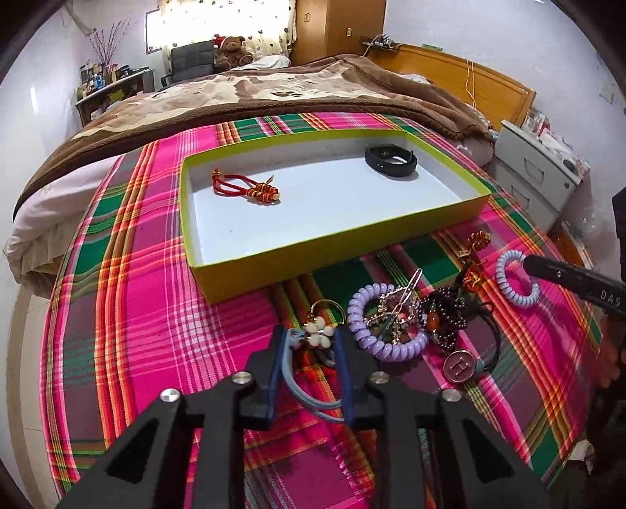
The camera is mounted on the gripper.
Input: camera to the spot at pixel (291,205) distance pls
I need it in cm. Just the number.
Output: 19.4
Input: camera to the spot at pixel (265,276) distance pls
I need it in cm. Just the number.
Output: 13.5
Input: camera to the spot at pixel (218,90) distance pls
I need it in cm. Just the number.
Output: 78.0
